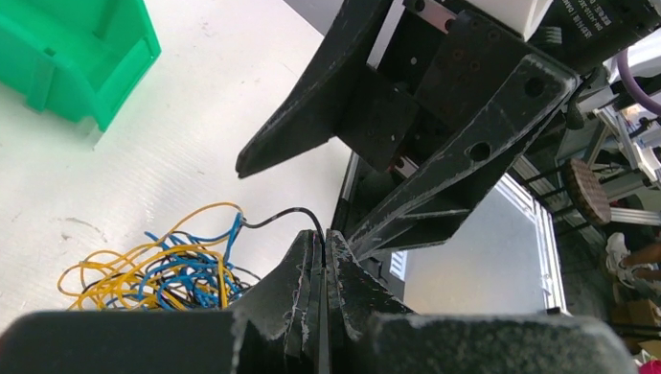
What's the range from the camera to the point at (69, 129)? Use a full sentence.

The estimated depth of the point at (69, 129) from the camera is 36.3 centimeters.

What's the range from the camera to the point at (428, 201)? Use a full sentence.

The estimated depth of the point at (428, 201) from the camera is 20.0 centimeters.

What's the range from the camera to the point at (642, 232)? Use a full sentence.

The estimated depth of the point at (642, 232) from the camera is 296.0 centimeters.

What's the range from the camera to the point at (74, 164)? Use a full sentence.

The estimated depth of the point at (74, 164) from the camera is 35.2 centimeters.

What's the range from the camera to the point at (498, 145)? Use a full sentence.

The estimated depth of the point at (498, 145) from the camera is 17.7 centimeters.

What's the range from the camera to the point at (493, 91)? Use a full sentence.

The estimated depth of the point at (493, 91) from the camera is 19.6 centimeters.

